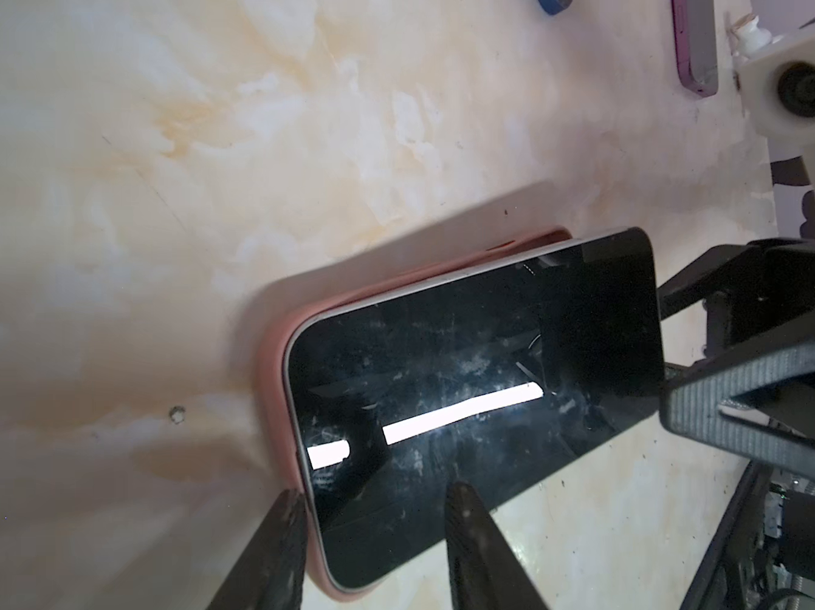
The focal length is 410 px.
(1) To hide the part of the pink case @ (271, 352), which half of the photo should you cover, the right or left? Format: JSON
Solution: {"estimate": "left"}
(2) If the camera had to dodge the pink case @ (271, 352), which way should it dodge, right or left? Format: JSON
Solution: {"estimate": "right"}
